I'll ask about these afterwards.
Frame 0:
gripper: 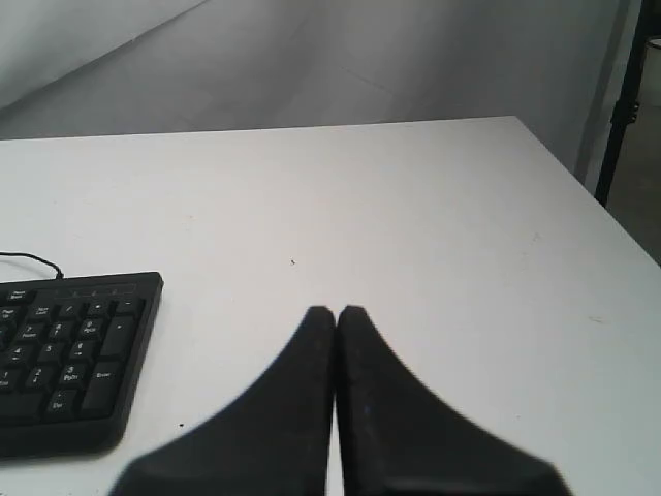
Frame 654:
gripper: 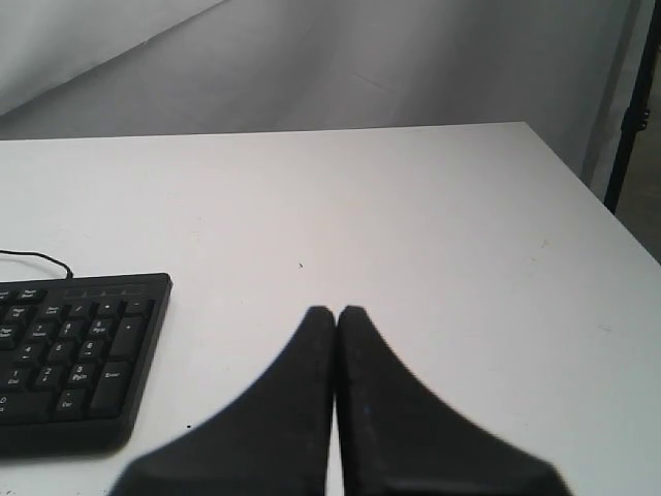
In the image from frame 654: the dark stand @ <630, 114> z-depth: 905 mm
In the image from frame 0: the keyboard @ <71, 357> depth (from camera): 318 mm
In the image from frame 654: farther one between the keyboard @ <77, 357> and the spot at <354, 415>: The keyboard @ <77, 357>
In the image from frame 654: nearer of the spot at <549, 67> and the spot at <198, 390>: The spot at <198, 390>
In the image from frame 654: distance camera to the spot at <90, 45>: 812 mm
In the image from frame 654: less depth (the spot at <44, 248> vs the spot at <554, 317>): The spot at <554, 317>
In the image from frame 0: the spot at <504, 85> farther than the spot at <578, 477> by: 636 mm
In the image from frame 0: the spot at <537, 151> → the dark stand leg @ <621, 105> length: 423 mm
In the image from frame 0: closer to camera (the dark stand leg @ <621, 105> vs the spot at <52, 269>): The spot at <52, 269>
